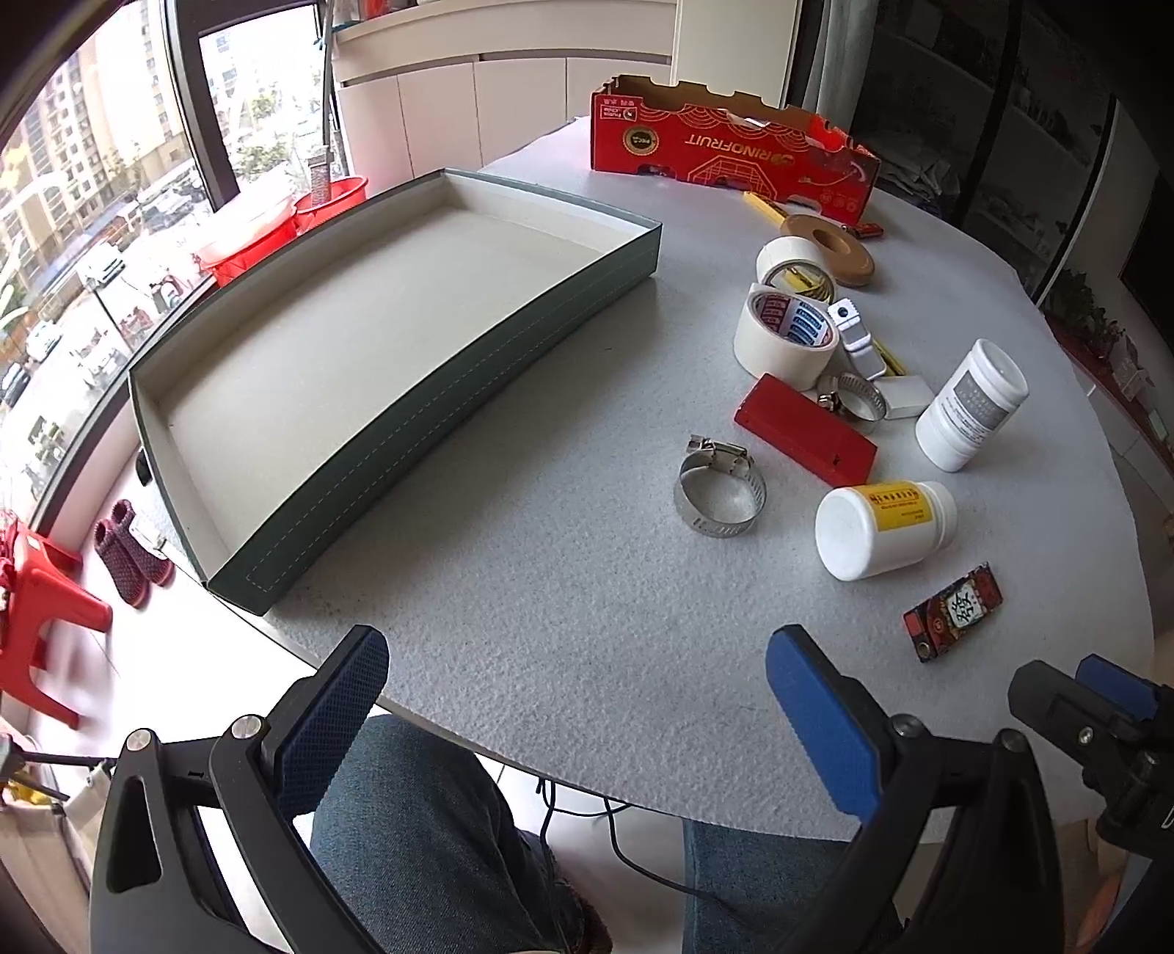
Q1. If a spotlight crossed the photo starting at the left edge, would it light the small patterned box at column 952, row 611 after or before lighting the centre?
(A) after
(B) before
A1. (A)

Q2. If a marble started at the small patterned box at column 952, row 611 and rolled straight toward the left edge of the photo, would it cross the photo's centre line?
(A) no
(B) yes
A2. (B)

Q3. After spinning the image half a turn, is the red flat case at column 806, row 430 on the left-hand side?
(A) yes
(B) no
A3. (A)

